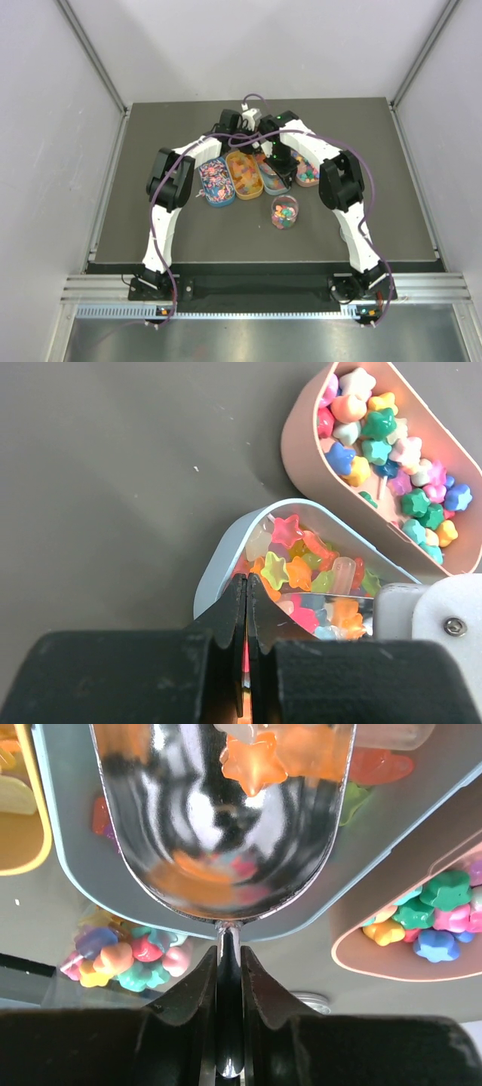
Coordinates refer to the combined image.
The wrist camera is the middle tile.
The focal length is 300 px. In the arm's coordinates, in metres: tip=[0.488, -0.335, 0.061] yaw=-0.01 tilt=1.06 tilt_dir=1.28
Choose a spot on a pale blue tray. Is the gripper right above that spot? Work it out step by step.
Pale blue tray: at (214, 565)
Spot straight below the gripper: (222, 581)
Gap right in the picture ≈ -0.011 m
Gap up in the picture ≈ 0.008 m
Picture right, in the arm's axes = (cos(yaw), sin(yaw)) = (cos(-0.01), sin(-0.01)) = (1.000, -0.010)
Picture up, in the arm's axes = (-sin(yaw), cos(yaw)) = (0.010, 1.000)
Move = gap right × picture right + gap up × picture up = -0.011 × (1.000, -0.010) + 0.008 × (0.010, 1.000) = (-0.011, 0.008) m
New position = tip + move = (0.488, -0.335) + (-0.011, 0.008) = (0.477, -0.327) m
Distance to move = √((-0.011)² + 0.008²) = 0.014 m
Lined up (within 0.02 m)? 0.014 < 0.02, so yes
